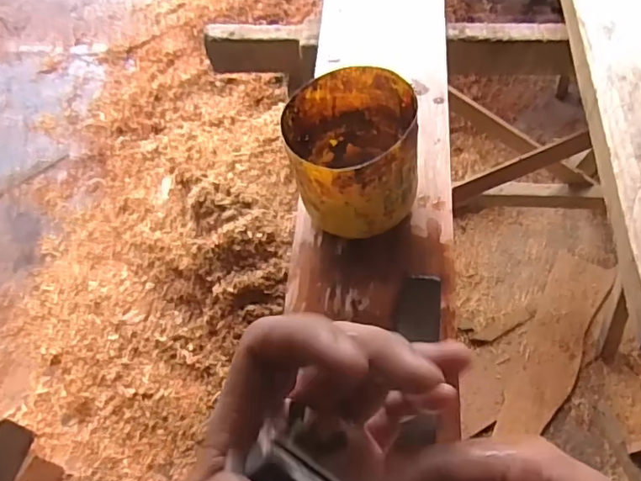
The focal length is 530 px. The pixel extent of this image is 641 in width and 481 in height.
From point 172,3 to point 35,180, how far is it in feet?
3.668

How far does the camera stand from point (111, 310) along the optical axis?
1701mm

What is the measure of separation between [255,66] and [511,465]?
115.2 centimetres

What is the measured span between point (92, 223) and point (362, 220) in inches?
59.60

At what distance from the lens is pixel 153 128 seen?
2.155 metres

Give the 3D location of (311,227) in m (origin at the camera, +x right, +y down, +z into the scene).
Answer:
(-0.010, -0.016, 0.771)

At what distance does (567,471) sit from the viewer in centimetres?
20.1

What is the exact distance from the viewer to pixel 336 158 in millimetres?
793

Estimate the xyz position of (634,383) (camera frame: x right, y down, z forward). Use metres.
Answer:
(0.949, 0.433, 1.505)

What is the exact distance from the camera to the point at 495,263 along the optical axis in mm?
1761

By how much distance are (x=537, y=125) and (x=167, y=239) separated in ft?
4.845

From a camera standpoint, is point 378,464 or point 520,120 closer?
point 378,464

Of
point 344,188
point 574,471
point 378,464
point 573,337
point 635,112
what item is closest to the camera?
point 574,471

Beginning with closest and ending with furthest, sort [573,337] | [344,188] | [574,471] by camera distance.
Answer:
1. [574,471]
2. [344,188]
3. [573,337]

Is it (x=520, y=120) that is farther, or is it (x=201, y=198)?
(x=520, y=120)

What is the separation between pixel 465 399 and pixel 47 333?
51.00 inches

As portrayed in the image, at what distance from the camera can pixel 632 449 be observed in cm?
134.4

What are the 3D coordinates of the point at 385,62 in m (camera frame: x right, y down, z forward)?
(0.117, -0.305, 0.955)

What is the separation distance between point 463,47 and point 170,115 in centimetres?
135.0

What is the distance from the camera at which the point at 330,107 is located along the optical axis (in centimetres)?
74.5

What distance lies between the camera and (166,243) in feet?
5.617

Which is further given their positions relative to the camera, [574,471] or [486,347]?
[486,347]

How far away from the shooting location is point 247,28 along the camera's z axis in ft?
3.876
